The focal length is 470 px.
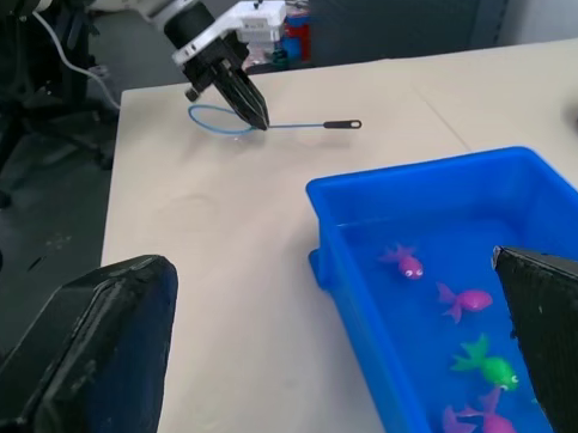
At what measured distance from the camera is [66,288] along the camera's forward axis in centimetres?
7.3

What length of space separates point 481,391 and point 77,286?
0.879 ft

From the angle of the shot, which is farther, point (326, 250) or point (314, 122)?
point (314, 122)

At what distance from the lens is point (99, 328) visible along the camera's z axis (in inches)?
2.54

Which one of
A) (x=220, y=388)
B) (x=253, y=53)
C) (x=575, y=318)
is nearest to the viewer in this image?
(x=575, y=318)

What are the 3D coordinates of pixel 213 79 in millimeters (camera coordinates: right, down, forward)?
(-74, -135, 469)

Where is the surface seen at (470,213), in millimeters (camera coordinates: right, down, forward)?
(154, -2, 388)

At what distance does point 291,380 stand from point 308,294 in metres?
0.072

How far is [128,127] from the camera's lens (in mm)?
558

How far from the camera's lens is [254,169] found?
1.609 ft

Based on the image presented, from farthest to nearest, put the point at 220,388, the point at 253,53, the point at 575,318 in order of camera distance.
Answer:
the point at 253,53 → the point at 220,388 → the point at 575,318

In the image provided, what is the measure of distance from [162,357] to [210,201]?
0.374 metres

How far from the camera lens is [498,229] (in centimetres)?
39.4

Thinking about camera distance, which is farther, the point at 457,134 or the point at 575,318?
the point at 457,134

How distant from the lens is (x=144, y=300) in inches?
3.05

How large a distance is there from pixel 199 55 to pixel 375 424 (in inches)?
14.15

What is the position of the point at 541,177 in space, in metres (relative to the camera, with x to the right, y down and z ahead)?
(0.192, -0.030, 0.346)

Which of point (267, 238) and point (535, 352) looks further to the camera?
point (267, 238)

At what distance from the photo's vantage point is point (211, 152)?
51.8 cm

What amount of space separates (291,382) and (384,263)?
11.8 centimetres

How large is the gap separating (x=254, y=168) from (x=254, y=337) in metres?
0.212

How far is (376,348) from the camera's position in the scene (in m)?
0.229

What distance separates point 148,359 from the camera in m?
0.078
